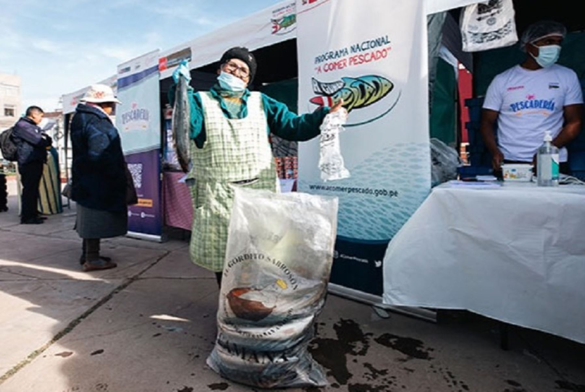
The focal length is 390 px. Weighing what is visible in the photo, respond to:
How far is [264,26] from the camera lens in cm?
319

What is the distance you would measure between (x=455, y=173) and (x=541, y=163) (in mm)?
783

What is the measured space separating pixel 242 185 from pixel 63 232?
4533 mm

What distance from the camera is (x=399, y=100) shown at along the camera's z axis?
2342 millimetres

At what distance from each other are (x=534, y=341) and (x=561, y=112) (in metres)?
1.38

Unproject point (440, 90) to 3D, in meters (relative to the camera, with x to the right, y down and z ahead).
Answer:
(1.46, -1.04, 3.88)

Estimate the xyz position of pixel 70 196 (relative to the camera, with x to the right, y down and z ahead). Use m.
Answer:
(-1.98, 0.00, 3.52)

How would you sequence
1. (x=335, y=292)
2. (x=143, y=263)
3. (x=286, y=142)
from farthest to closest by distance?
(x=286, y=142)
(x=143, y=263)
(x=335, y=292)

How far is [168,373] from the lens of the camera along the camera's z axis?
1.87 metres

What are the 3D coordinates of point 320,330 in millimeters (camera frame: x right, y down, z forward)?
(164, 796, 2330)

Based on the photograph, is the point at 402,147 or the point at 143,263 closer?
the point at 402,147

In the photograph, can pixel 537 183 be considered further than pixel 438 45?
No

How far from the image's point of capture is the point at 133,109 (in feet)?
16.1

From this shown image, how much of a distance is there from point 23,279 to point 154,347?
1.93 m

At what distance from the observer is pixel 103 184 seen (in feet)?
11.2

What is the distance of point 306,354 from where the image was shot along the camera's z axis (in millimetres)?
1786

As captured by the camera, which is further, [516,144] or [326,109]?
[516,144]

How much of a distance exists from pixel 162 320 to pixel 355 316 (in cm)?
123

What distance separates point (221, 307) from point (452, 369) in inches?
45.1

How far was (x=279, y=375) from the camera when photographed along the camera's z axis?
5.49ft

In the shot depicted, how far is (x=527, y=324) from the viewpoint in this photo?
1.81m

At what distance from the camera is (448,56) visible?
12.6ft

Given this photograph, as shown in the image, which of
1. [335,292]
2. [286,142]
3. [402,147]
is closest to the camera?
[402,147]
